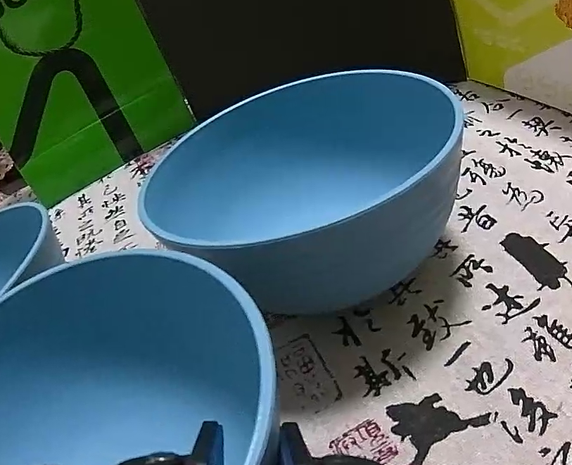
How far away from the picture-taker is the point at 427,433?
178 mm

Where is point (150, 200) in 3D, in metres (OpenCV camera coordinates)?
(-0.064, -0.016, 0.243)

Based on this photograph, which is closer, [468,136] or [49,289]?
[49,289]

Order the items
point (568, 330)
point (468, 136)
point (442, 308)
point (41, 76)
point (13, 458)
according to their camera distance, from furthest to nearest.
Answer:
point (41, 76) → point (468, 136) → point (442, 308) → point (568, 330) → point (13, 458)

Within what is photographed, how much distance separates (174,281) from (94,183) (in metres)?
0.351

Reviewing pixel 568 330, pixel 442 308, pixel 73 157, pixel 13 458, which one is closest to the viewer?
pixel 13 458

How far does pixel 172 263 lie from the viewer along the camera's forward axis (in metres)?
0.173

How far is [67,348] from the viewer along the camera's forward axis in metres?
0.191

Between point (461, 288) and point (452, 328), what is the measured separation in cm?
2.5

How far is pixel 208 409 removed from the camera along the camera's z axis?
0.175m

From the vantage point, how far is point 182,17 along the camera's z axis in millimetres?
440

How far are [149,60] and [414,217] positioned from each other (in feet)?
1.217

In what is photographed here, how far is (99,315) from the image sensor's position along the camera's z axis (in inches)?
7.50

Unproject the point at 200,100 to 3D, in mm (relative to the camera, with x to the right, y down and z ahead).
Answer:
(-80, -129, 492)

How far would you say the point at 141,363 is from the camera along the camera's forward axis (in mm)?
191

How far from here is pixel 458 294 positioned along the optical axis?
22.9 cm

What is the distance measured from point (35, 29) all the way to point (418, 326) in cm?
41.2

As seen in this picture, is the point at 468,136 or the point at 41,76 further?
the point at 41,76

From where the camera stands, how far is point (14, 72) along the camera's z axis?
0.423m

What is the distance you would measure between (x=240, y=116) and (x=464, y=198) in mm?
135

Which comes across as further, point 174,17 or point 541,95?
point 174,17

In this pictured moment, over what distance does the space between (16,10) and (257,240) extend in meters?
0.382

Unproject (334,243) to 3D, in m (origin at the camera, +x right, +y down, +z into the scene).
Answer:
(0.017, 0.004, 0.179)
